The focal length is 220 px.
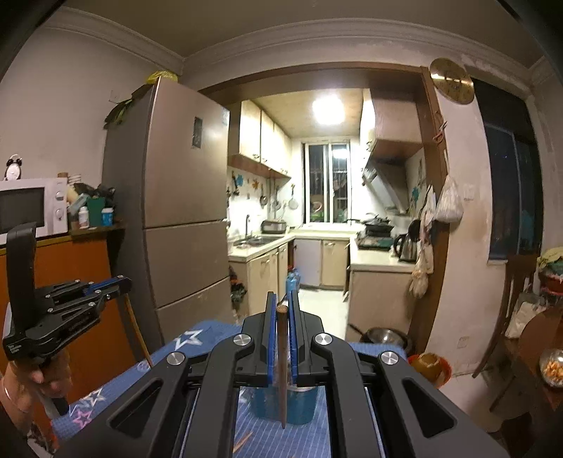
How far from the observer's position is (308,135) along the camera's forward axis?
3133 millimetres

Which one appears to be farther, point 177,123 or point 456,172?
point 456,172

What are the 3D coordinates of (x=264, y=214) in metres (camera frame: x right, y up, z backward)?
(-0.254, 0.388, -3.317)

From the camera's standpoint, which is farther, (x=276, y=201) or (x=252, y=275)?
(x=276, y=201)

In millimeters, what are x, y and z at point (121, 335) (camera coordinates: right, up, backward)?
(-810, -488, -803)

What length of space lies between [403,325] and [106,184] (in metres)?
2.224

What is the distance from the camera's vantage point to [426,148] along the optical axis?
110.5cm

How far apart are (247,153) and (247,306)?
1.384 metres

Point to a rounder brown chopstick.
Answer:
[282,373]

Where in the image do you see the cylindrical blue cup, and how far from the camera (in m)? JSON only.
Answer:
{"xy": [302, 404], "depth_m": 0.328}

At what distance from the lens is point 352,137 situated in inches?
119.56

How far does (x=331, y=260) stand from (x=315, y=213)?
945 mm

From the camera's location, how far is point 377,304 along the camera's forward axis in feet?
4.667

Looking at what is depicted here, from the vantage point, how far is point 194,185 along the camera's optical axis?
98.0cm

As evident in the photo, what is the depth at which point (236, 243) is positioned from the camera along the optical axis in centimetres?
230.6

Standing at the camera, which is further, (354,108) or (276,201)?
(276,201)

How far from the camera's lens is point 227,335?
72.6cm

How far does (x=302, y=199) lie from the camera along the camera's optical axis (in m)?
3.420

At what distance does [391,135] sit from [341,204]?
2.147 m
